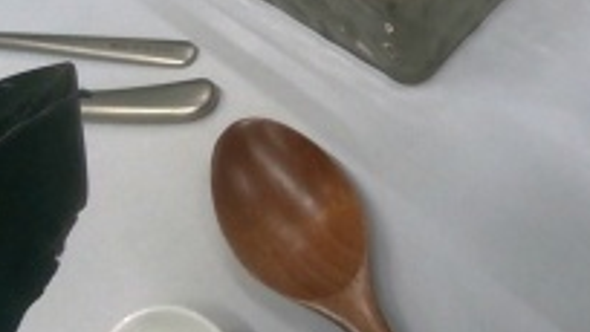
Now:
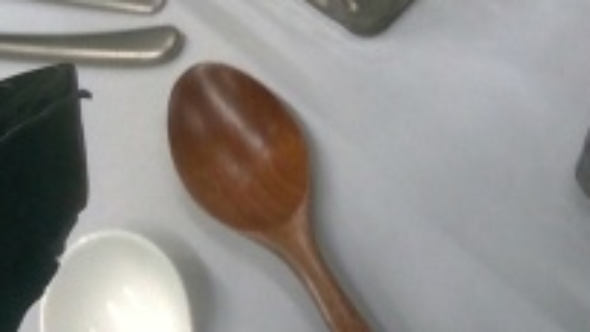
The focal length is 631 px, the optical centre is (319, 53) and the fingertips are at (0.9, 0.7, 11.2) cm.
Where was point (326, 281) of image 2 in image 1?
out of view
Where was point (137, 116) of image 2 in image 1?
[176, 176]
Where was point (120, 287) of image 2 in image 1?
out of view
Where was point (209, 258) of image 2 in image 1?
out of view
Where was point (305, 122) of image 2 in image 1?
[355, 178]
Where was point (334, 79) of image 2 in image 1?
[381, 131]
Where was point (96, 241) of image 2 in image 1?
[144, 317]
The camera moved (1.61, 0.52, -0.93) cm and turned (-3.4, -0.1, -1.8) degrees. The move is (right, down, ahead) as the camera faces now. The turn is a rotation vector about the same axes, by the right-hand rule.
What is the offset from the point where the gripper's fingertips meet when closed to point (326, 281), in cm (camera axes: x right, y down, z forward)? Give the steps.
Same point in image 1: out of view, so can't triangulate
Depth ≈ 18.0 cm
Right of the camera = (x - centre x) * depth / focal length = (326 - 319) * 18.0 / 631 = 0.2 cm
Down from the camera = (y - centre y) * depth / focal length = (281 - 53) * 18.0 / 631 = 6.5 cm
Offset = (right, down, depth) - fingertips = (0.2, 6.5, 18.0) - (0.9, 0.7, 11.2) = (-0.7, 5.8, 6.8) cm
Between the fingers? no
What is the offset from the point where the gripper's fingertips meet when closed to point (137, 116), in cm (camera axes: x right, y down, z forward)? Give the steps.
Same point in image 1: (176, 176)
Lens distortion: small
Corrected for the turn = (176, 176) rotated by (3.4, 0.1, 1.8) degrees = (175, 133)
Parallax in x = 175 - 137 = 38 px
Pixels from centre = 175 - 319 = -144 px
Depth = (focal length * move right - pixels from centre * move ahead) / parallax = (631 * 1.61 - (-144) * (-0.93)) / 38 = (1015.91 - 133.92) / 38 = 881.99 / 38 = 23.2 cm
Right of the camera = (x - centre x) * depth / focal length = (137 - 319) * 23.2 / 631 = -6.7 cm
Down from the camera = (y - centre y) * depth / focal length = (116 - 53) * 23.2 / 631 = 2.3 cm
Offset = (right, down, depth) - fingertips = (-6.7, 2.3, 23.2) - (0.9, 0.7, 11.2) = (-7.6, 1.6, 12.0) cm
Between the fingers? no
